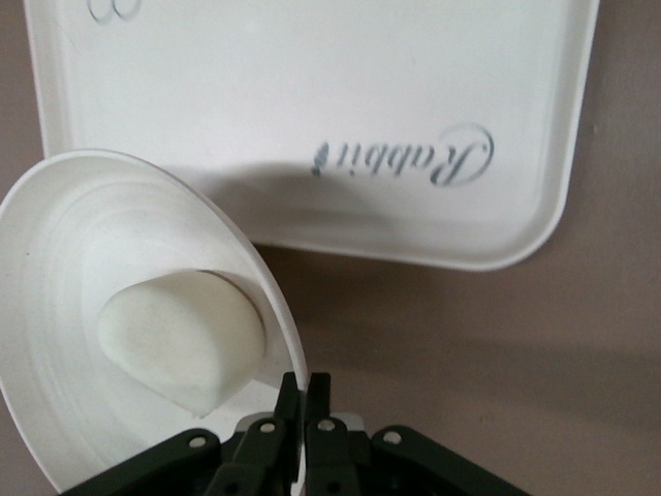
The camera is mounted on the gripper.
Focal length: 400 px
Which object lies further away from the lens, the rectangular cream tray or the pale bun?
rectangular cream tray
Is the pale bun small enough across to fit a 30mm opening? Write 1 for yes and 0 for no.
0
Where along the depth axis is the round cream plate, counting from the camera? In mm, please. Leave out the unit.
215
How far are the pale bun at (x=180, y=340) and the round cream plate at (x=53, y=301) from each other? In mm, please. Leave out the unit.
110
